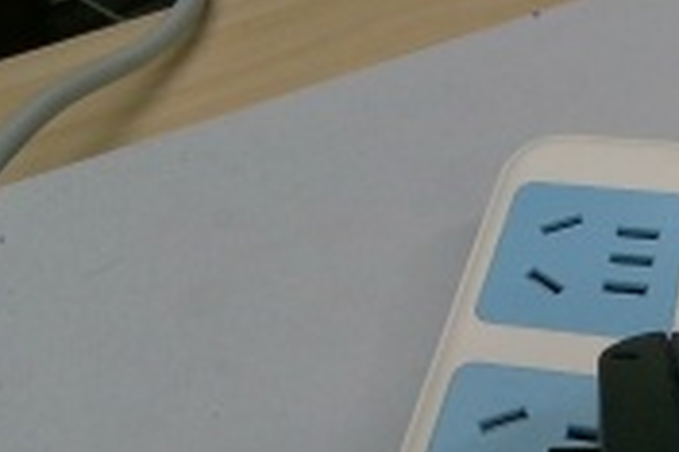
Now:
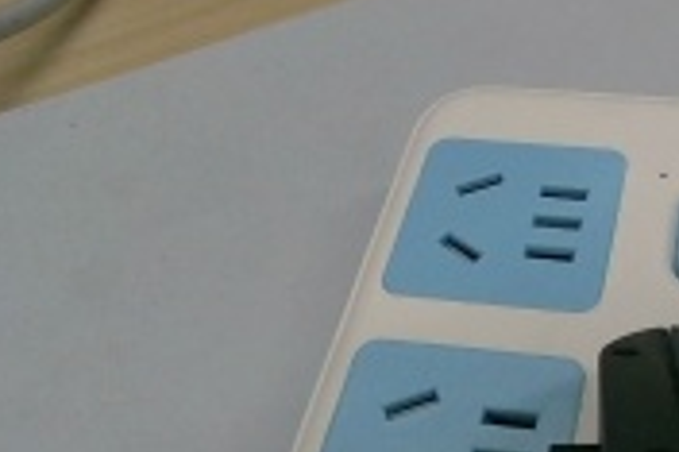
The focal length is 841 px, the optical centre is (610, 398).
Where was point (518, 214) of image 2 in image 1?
[597, 251]
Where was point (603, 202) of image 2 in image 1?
[673, 242]
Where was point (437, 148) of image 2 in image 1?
[523, 191]
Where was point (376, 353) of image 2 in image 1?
[470, 374]
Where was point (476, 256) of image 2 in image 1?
[559, 289]
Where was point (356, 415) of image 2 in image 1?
[454, 429]
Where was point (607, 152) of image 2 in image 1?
[677, 196]
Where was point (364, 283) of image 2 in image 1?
[459, 312]
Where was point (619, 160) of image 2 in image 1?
out of view
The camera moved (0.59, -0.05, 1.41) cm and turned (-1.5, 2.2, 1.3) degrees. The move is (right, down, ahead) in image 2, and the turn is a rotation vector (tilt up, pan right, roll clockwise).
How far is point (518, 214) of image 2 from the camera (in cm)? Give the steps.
Same point in image 1: (597, 251)
Lens distortion: small
With the camera's turn undone = (597, 251) rotated by (1.5, -2.2, -1.3) degrees = (561, 229)
Disparity in x = 561 − 518 = 43 px
Pixels from centre = 561 − 610 = -49 px
Depth = (focal length × move right − pixels from centre × move ahead) / disparity = (841 × 0.59 − (-49) × 1.41) / 43 = (496.19 − (-69.09)) / 43 = 565.28 / 43 = 13.1 cm
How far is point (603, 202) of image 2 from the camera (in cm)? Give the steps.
Same point in image 1: (673, 242)
Lens distortion: small
With the camera's turn undone = (673, 242) rotated by (1.5, -2.2, -1.3) degrees = (637, 218)
Disparity in x = 637 − 603 = 34 px
Pixels from centre = 637 − 610 = 27 px
Depth = (focal length × move right − pixels from centre × move ahead) / disparity = (841 × 0.59 − 27 × 1.41) / 34 = (496.19 − 38.07) / 34 = 458.12 / 34 = 13.5 cm
